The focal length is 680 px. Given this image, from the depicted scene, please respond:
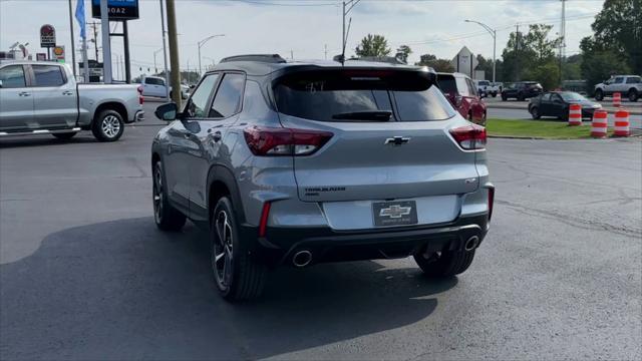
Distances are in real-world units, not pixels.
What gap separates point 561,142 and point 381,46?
194 feet

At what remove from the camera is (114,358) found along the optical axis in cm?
426

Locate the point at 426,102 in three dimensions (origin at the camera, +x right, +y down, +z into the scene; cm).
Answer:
(79, -58, 511)

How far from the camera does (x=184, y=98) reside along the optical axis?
44969mm

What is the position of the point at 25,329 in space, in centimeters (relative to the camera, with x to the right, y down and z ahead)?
(-206, 104, 475)

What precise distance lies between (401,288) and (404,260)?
937mm

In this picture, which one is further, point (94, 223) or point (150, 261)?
point (94, 223)

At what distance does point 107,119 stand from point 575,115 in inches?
701

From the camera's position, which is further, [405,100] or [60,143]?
[60,143]

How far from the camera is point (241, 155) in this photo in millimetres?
4781

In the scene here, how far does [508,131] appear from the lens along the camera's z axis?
24.2 metres

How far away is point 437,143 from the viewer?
488 centimetres

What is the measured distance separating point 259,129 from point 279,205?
0.54m

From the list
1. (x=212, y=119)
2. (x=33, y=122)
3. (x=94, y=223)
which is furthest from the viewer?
(x=33, y=122)

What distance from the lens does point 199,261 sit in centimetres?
648

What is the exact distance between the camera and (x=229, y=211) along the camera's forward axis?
4.99 meters

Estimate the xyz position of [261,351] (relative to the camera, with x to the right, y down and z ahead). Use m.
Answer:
(-0.38, 1.10, 4.39)

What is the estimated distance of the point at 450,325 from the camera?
15.9 ft

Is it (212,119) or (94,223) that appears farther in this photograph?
(94,223)

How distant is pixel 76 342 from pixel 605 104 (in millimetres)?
48610

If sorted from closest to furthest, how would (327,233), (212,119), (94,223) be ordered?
(327,233)
(212,119)
(94,223)

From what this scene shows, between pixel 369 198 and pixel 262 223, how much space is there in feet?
2.46

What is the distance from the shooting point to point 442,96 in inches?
207
